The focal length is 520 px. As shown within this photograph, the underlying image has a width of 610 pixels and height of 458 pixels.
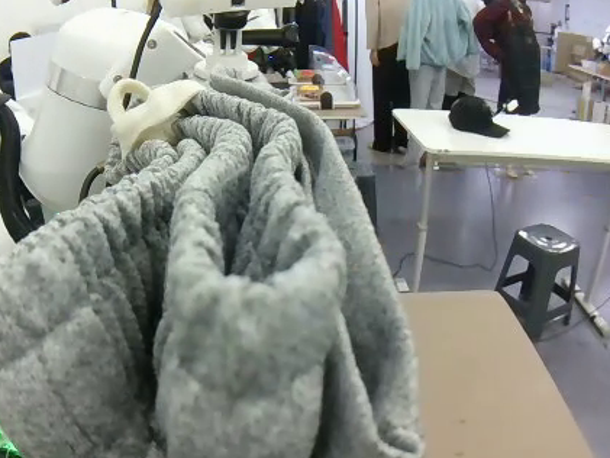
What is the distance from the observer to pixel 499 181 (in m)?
4.006

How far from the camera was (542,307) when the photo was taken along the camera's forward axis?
2149 millimetres

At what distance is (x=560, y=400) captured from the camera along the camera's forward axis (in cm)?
67.5

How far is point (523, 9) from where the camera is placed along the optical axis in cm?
355.2

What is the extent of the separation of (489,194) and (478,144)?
2049 mm

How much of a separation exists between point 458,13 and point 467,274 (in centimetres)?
209.0

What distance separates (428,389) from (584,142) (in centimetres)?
168.7

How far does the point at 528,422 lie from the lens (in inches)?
25.15

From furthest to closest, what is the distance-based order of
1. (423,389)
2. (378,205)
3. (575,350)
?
(378,205) > (575,350) > (423,389)

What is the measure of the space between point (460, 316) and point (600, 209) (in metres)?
3.382

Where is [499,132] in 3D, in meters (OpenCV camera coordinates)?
(0.753, -0.373, 1.918)

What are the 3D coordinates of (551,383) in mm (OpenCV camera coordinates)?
(376, 224, 709)

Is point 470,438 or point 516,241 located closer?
point 470,438

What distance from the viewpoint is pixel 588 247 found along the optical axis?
3000 millimetres

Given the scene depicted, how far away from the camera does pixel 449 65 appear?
3.731 m

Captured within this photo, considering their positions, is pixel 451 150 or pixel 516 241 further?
pixel 516 241

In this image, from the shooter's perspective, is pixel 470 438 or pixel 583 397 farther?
pixel 583 397

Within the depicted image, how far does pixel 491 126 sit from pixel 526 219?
1678mm

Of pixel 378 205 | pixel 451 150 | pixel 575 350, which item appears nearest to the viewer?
pixel 451 150

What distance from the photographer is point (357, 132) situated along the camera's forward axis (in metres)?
4.685

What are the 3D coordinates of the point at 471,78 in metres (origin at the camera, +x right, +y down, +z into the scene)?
(1.389, -1.233, 4.079)

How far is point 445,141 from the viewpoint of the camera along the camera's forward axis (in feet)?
6.035

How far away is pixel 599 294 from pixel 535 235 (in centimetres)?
71.1
